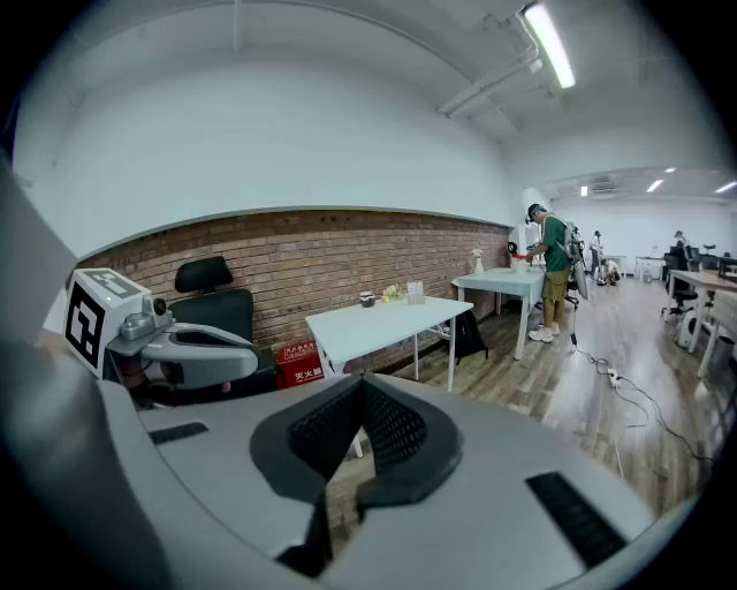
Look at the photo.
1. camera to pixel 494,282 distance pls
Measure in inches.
~56.7 in
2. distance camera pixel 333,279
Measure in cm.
~122.4 cm
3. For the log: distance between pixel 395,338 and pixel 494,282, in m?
~1.389 m
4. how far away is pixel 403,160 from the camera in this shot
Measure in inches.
~50.2 in
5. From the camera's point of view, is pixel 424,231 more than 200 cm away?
no
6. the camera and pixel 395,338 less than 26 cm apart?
no
